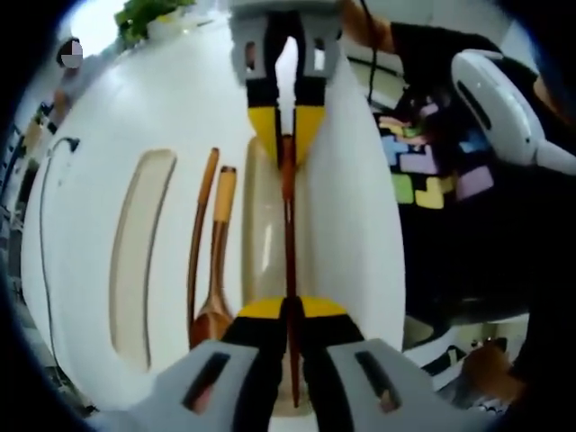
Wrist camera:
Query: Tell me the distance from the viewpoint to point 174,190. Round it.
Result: 16 cm
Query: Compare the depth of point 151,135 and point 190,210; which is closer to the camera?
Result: point 190,210
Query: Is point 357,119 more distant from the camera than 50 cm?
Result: no
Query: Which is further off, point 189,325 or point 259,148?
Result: point 259,148
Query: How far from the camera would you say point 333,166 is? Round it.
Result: 18 cm
